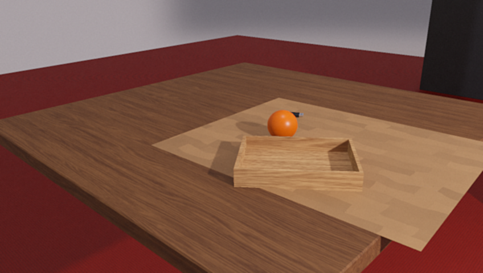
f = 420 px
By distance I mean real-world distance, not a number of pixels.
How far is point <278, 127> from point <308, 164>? approx. 109mm
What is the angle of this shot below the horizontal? approx. 22 deg
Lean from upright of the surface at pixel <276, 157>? approx. 90 deg
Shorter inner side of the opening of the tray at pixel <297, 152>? approx. 124mm
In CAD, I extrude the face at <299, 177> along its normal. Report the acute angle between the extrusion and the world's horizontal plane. approx. 0 deg
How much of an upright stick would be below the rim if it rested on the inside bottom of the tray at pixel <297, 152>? approx. 24mm
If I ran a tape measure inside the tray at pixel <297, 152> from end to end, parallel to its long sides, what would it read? approx. 175mm
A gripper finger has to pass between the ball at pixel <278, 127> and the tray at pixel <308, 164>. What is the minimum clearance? approx. 32mm
